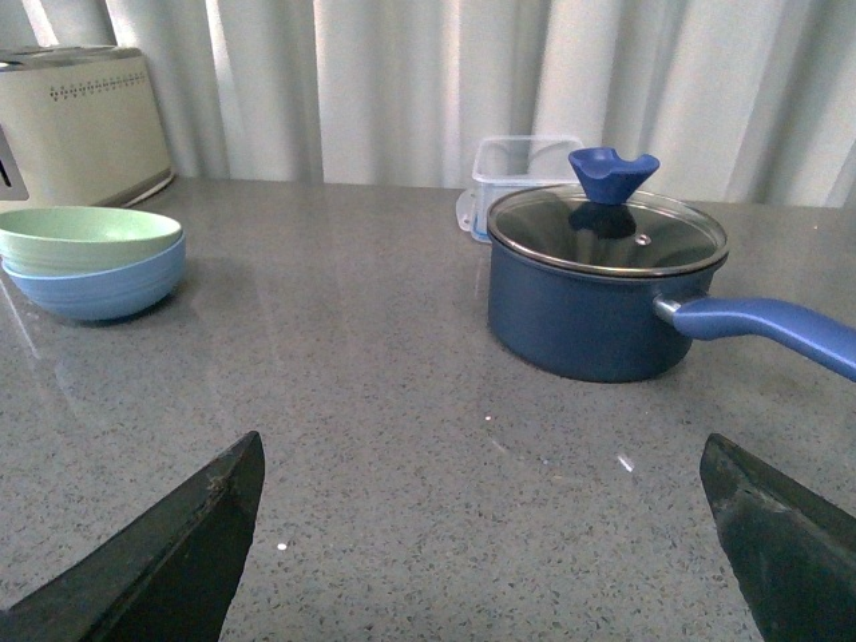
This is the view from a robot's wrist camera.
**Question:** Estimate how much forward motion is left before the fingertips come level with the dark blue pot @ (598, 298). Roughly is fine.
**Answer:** 226 millimeters forward.

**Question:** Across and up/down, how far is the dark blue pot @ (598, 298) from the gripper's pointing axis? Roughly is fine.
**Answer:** Move 99 millimeters right and 84 millimeters down.

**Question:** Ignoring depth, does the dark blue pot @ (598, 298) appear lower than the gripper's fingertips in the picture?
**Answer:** No.

